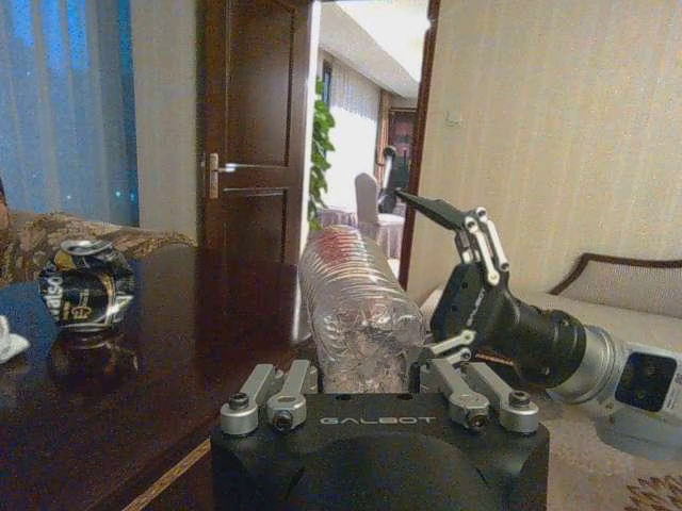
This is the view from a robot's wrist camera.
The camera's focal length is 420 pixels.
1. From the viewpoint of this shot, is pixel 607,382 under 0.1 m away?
no
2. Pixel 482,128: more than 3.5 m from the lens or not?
no
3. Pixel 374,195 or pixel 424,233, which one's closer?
Going with pixel 424,233.
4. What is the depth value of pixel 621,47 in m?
Around 2.13 m.
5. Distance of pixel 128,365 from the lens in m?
Maybe 0.43 m.
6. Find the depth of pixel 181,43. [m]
2.19 m or so.
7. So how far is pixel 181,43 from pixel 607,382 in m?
That's roughly 2.48 m.
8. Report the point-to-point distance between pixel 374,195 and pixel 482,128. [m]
It's about 1.91 m.
